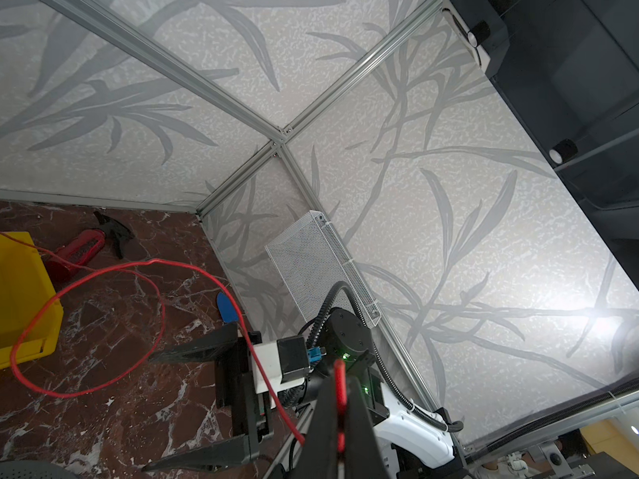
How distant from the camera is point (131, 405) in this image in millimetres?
528

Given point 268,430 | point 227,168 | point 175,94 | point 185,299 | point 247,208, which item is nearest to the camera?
point 268,430

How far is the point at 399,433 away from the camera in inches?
15.51

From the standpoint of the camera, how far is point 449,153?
71.7cm

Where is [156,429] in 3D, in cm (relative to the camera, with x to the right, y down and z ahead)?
(-30.5, 33.6, 53.8)

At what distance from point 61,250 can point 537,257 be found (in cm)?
104.1

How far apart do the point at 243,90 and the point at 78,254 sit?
0.466m

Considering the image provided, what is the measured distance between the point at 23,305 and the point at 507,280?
992 mm

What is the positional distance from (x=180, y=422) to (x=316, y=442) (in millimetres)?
654

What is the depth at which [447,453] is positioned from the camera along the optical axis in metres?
0.417

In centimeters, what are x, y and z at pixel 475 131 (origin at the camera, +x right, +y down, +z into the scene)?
(42.2, -27.3, 69.0)

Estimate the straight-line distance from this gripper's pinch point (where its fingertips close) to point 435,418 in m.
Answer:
0.461

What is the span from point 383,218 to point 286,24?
1.639ft

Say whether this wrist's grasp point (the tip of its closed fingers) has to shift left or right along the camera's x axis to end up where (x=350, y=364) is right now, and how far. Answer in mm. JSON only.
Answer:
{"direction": "right", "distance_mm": 29}

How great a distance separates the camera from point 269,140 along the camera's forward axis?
880mm

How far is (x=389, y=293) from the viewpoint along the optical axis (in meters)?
0.795

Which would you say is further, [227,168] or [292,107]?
[227,168]

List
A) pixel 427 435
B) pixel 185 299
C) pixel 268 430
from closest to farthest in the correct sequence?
pixel 268 430 → pixel 427 435 → pixel 185 299

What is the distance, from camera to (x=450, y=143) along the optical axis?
71.5 centimetres

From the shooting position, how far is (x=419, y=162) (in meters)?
0.749

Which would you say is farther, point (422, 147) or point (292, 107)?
point (292, 107)

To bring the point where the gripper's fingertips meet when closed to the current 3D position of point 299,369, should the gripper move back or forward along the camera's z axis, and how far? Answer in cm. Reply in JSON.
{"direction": "forward", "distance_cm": 13.9}

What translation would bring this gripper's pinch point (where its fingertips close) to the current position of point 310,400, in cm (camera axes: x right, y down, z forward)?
(-1.6, 13.4, 23.9)

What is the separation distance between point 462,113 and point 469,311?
1.668ft

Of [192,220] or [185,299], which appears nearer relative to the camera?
[185,299]

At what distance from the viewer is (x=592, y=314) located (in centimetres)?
60.5

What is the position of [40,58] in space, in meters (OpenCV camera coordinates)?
(-0.407, -0.250, 0.430)
